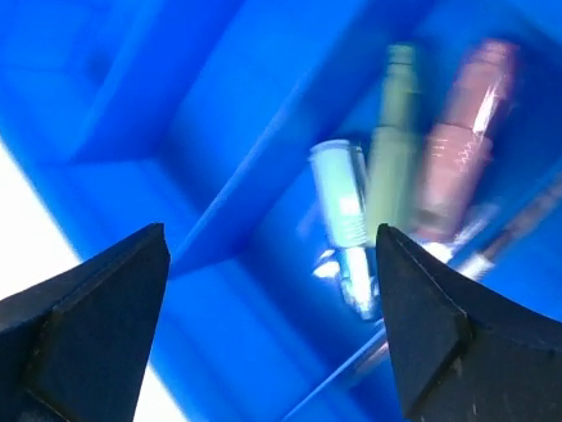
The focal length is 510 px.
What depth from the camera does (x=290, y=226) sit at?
0.844 feet

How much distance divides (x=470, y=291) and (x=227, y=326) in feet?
0.53

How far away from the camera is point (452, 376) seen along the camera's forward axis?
8.4 cm

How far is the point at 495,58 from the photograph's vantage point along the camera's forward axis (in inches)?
7.38

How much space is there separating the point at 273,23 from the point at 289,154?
0.238ft

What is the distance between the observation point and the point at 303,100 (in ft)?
0.64

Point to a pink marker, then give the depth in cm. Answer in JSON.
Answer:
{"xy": [462, 141], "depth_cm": 19.4}

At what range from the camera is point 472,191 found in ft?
0.66

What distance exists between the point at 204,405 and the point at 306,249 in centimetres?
8.7

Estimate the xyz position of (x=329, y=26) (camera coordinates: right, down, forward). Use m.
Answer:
(0.023, -0.087, 0.230)

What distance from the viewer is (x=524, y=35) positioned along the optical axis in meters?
0.18

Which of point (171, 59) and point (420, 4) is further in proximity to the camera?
point (171, 59)

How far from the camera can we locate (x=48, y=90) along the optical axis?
29.3cm

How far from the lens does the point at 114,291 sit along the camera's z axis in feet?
0.35

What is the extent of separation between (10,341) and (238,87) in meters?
0.21

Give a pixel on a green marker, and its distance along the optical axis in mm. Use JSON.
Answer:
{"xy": [391, 145], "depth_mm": 207}

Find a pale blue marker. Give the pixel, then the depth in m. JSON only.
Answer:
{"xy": [343, 214], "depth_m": 0.222}

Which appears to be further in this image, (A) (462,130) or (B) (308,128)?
(B) (308,128)

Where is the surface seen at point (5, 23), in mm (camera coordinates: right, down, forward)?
(-147, -100, 263)

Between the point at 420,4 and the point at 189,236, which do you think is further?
the point at 189,236
